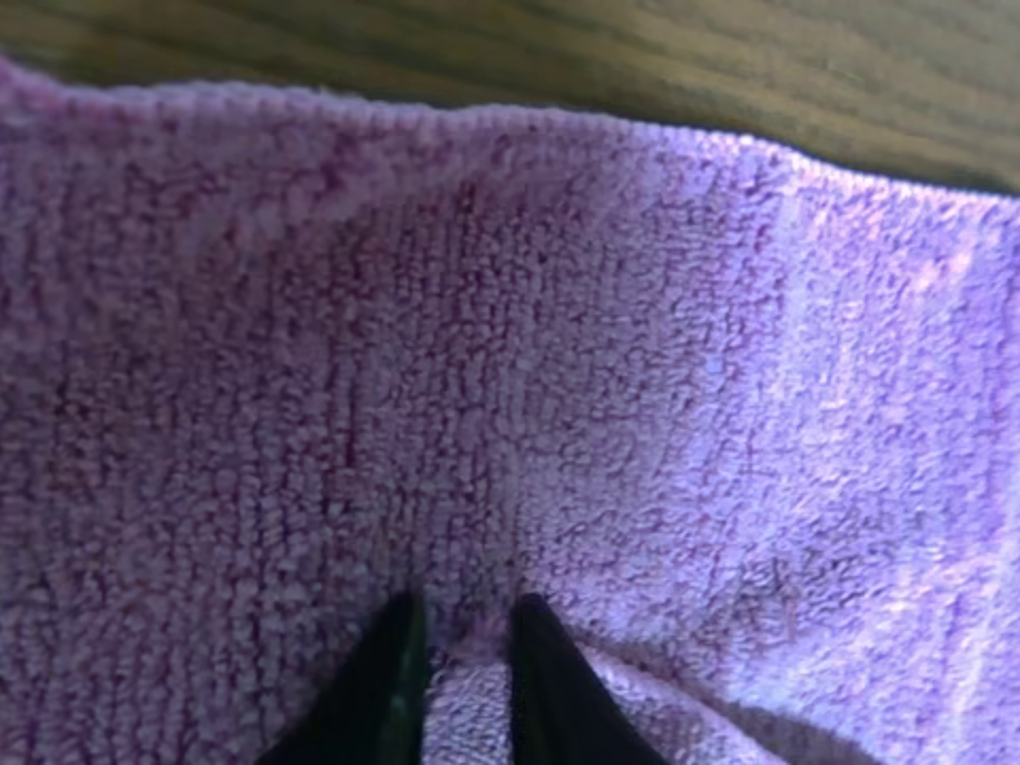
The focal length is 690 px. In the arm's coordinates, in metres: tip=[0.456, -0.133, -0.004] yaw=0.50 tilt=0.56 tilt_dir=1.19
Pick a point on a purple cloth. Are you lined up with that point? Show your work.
Purple cloth: at (351, 349)
Where the gripper would land: (455, 628)
Error right in the picture ~ -0.014 m
Error up in the picture ~ 0.039 m
Picture right, in the arm's axes = (cos(yaw), sin(yaw)) = (cos(0.50), sin(0.50)) = (0.878, 0.479)
Picture up, in the arm's axes = (-sin(yaw), cos(yaw)) = (-0.479, 0.878)
Move = error right * picture right + error up * picture up = -0.014 * (0.878, 0.479) + 0.039 * (-0.479, 0.878) = (-0.031, 0.028) m
New position = tip + move = (0.456, -0.133) + (-0.031, 0.028) = (0.425, -0.105) m
Distance to move = sqrt((-0.031)**2 + 0.028**2) = 0.042 m
Lined up (within 0.02 m)? 0.042 >= 0.02, so no
